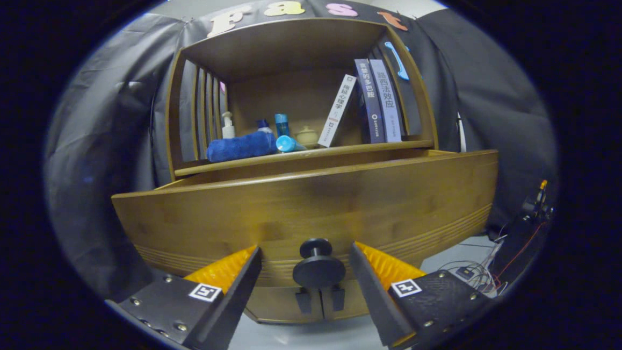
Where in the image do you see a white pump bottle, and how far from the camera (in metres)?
(228,126), 0.525 metres

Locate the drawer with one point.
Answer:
(306,206)

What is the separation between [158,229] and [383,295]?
0.22m

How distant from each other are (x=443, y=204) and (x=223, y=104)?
73.0cm

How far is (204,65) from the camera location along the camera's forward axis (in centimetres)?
37.7

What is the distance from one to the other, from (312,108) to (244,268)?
63.5cm

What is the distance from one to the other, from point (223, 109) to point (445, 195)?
0.71 meters

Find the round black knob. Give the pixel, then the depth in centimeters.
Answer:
[319, 270], 11.7 centimeters

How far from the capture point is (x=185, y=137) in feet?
1.93

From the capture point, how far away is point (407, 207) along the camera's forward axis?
0.15 meters

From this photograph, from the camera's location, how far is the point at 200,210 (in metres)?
0.13

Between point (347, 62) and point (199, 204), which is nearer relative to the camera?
point (199, 204)

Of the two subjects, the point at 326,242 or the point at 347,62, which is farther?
the point at 347,62

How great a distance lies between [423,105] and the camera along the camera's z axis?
0.29m

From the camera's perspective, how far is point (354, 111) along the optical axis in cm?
61.5

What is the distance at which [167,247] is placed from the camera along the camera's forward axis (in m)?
0.14

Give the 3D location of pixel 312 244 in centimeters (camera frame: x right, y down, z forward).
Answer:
(0.2, 6.9, 14.2)

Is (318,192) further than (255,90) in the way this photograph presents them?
No

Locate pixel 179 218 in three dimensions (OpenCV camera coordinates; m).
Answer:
(-0.129, 0.047, 0.132)

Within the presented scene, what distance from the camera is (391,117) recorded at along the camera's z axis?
0.37 meters

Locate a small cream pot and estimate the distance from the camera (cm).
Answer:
(308,136), 53.5 cm

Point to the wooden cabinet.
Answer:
(301, 302)

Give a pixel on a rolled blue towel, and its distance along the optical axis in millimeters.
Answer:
(241, 147), 387 millimeters
